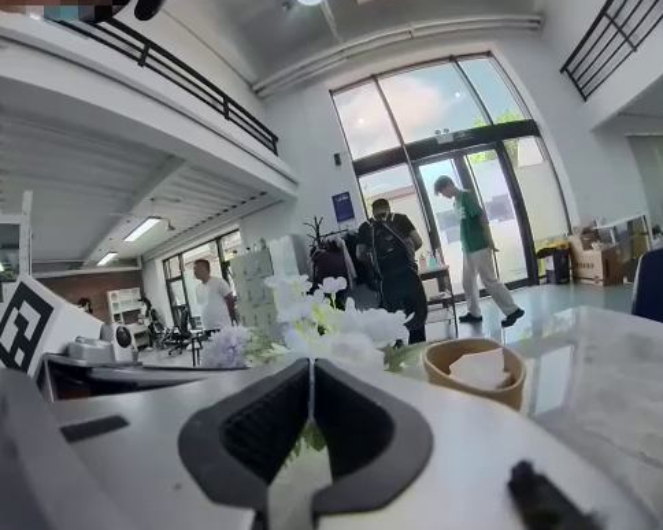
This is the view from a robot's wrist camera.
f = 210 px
Find the distance between the spot at (245,158) and the camera. A rough figure will do. Don't use digits.
Two hundred thirty centimetres
Find the distance between the spot at (334,170) and the camera. A rough figure will do. Don't use digits.
Three hundred thirty-six centimetres
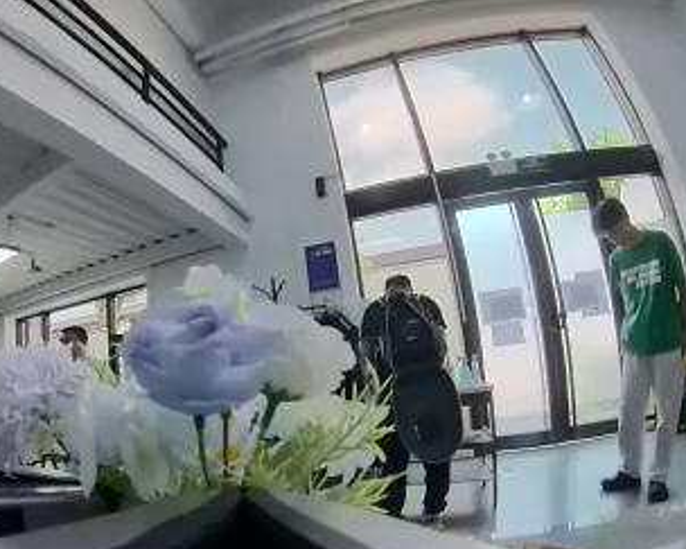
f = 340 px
Find the distance between the spot at (48,267) and the camera. A rough figure will do. Don't use digits.
Three hundred forty-six centimetres
Find the distance between the spot at (472,513) and the camera. A rough figure will do. Don't use digits.
One hundred ninety-six centimetres
